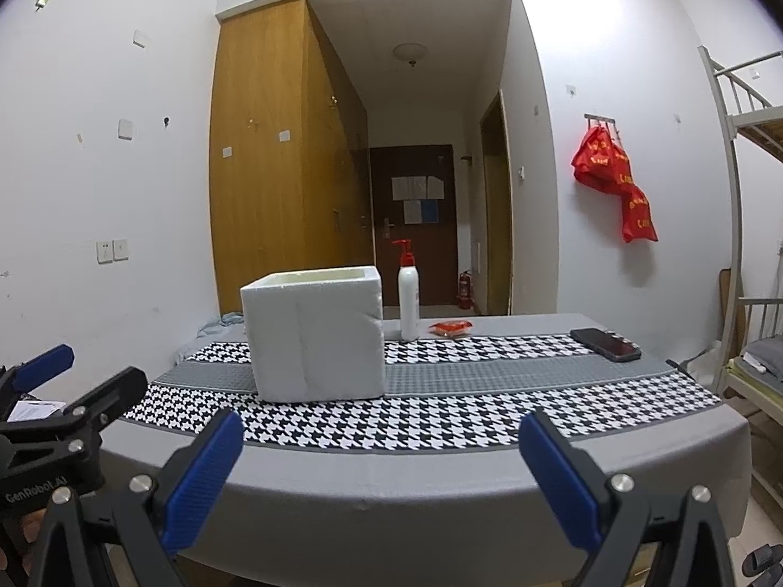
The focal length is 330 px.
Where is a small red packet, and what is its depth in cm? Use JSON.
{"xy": [459, 327], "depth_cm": 66.7}
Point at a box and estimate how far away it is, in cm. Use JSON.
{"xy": [314, 325], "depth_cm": 40.4}
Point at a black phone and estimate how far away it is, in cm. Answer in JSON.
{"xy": [616, 349], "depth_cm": 49.4}
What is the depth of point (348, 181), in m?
2.730
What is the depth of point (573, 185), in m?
1.337
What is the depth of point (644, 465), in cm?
23.3
